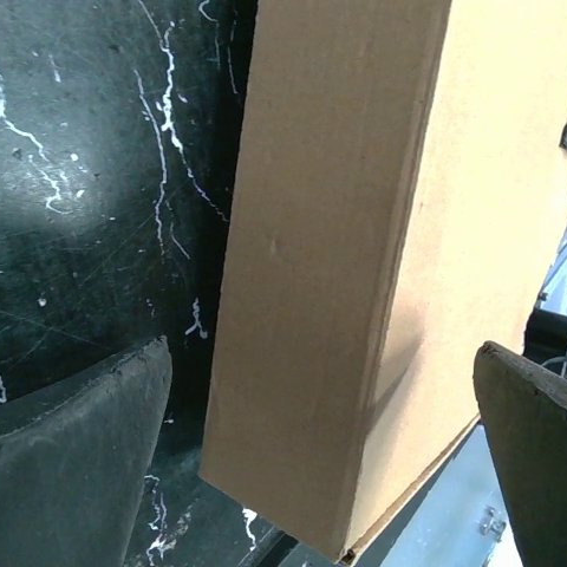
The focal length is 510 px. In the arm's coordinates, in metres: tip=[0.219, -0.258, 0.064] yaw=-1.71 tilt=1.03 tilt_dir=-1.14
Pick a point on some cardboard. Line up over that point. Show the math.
Cardboard: at (409, 180)
Where the gripper would land: (320, 349)
Error right in the image: about 0.006 m
Error up in the image: about 0.051 m
Image right, in the arm's axes = (cos(yaw), sin(yaw)) = (cos(-1.71), sin(-1.71)) = (-0.139, -0.990)
Image up, in the arm's axes = (-sin(yaw), cos(yaw)) = (0.990, -0.139)
Move = error right * image right + error up * image up = 0.006 * (-0.139, -0.990) + 0.051 * (0.990, -0.139) = (0.050, -0.013) m
Goal = tip + move = (0.219, -0.258) + (0.050, -0.013) = (0.269, -0.271) m
Length of the move = sqrt(0.050^2 + (-0.013)^2) = 0.052 m
Lined up before moving (within 0.02 m)? 0.052 >= 0.02, so no
